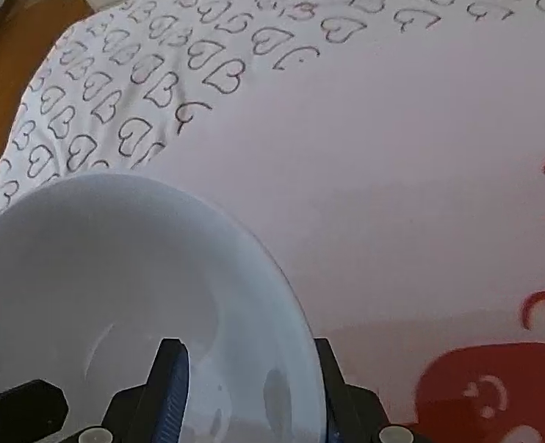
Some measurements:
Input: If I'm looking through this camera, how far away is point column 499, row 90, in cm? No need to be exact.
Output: 20 centimeters from the camera.
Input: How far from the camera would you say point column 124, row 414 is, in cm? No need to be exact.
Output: It's roughly 8 centimeters from the lens.
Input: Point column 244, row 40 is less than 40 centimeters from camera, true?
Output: No
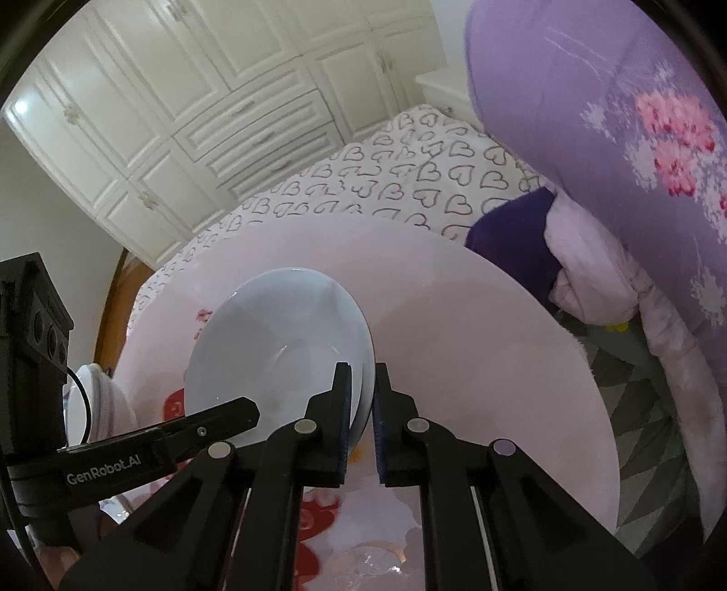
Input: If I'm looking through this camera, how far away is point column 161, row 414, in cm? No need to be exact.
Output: 23 centimeters from the camera.
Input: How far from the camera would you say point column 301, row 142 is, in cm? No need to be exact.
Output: It's roughly 139 centimeters from the lens.
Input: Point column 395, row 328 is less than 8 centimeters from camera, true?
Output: No
